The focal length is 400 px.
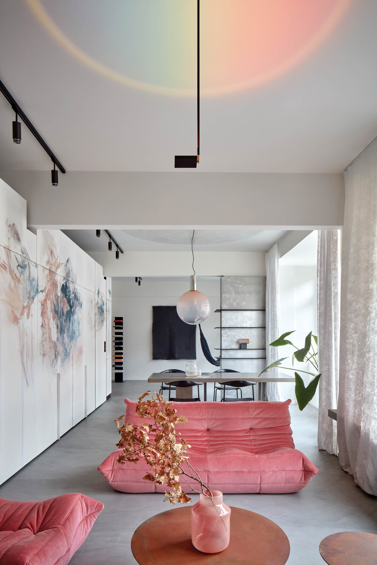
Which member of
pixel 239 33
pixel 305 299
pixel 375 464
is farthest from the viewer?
pixel 305 299

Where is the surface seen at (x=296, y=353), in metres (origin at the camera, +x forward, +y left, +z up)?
(3.84, -1.04, -0.69)

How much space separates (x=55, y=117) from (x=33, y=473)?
3085 millimetres

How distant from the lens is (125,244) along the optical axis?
23.0 ft

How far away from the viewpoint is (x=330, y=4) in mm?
1912

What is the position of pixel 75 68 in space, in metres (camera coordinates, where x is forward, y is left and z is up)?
(2.40, 0.68, 1.29)

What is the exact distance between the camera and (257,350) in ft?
25.1

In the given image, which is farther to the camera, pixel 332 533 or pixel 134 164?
pixel 134 164

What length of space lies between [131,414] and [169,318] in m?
7.12

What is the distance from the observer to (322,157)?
3729mm

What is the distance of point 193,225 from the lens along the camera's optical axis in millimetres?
4023

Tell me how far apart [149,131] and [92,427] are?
13.3 ft

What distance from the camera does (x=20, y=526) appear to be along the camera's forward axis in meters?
2.12

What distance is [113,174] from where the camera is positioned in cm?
409

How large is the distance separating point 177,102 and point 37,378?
297 cm

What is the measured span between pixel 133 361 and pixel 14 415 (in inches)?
290

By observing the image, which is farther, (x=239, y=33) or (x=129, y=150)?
(x=129, y=150)

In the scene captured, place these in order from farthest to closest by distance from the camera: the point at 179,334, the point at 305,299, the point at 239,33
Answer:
the point at 179,334 > the point at 305,299 > the point at 239,33

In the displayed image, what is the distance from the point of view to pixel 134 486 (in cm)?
316

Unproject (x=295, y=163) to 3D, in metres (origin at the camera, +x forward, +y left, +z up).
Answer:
(3.86, -1.04, 1.16)

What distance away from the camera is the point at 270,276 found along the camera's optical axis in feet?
24.1

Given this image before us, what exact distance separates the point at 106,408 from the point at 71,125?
200 inches

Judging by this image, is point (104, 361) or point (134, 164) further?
point (104, 361)
